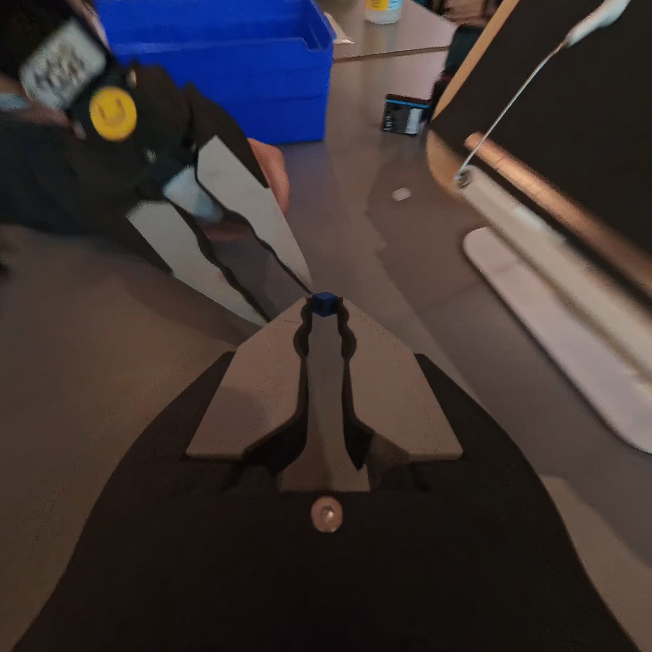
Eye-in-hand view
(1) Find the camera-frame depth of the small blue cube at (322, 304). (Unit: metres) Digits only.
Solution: 0.14
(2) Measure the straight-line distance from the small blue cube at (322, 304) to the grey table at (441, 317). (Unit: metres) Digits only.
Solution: 0.14
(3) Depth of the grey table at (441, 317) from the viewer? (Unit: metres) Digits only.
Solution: 0.24
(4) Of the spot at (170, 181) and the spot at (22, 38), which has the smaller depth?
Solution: spot at (22, 38)
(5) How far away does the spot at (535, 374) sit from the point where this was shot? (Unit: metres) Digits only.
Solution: 0.21
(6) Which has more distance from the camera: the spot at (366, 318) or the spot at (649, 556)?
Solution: spot at (649, 556)
